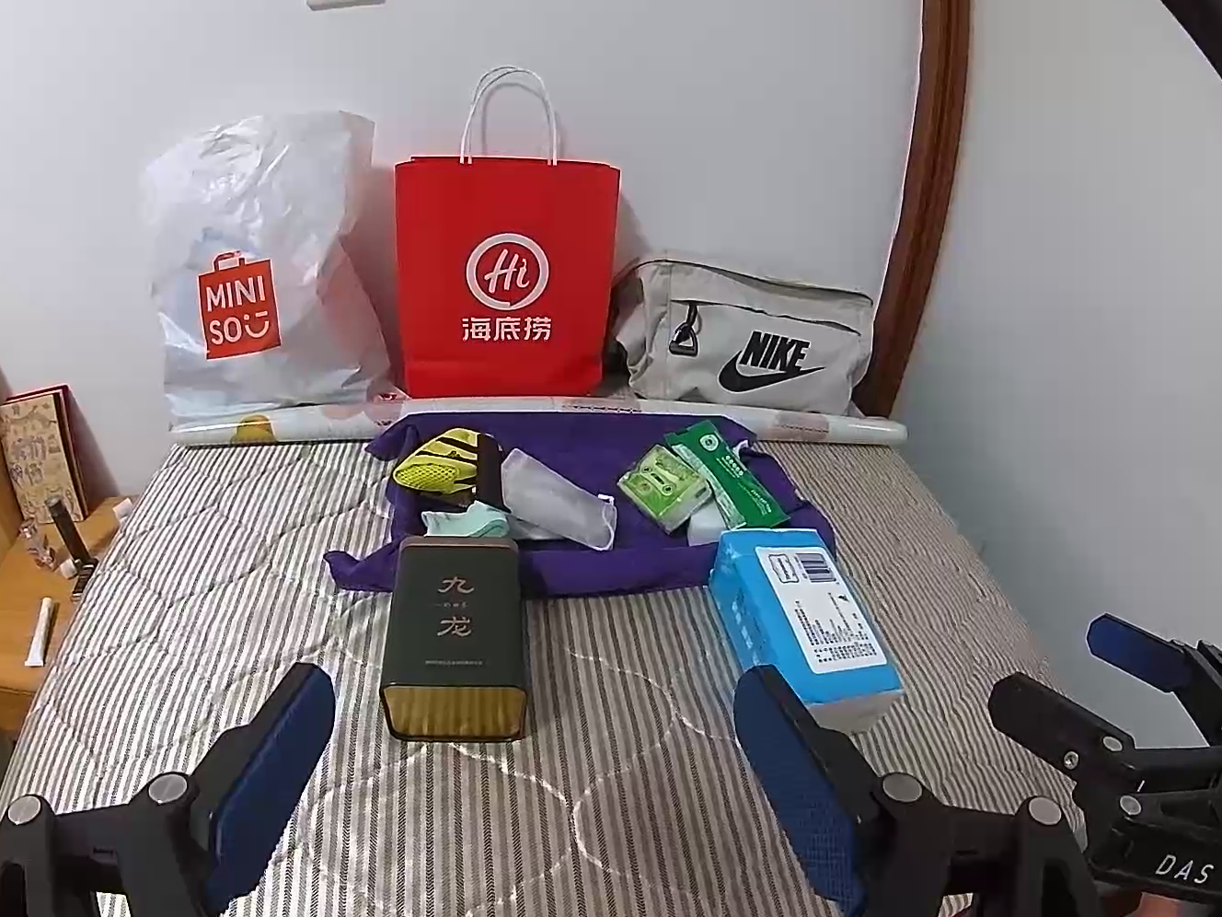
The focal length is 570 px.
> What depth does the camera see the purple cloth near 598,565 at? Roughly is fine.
16 inches.
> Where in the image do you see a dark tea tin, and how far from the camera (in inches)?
454,637, 12 inches
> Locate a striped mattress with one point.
591,844
